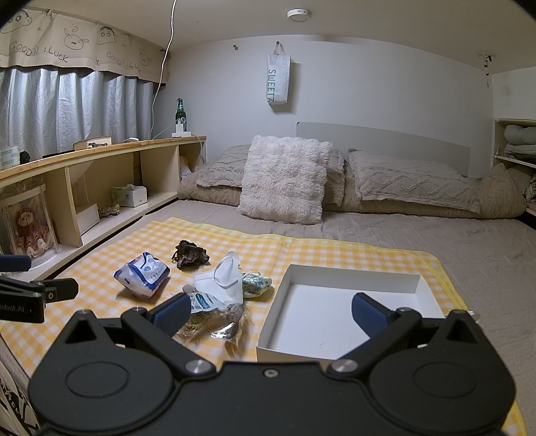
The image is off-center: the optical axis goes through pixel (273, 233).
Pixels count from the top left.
Prompt: Output the position of the white face mask relative to the camera: x, y, z in millimetres, axes x right, y down, z forward.
Response: (-113, 108, 530)

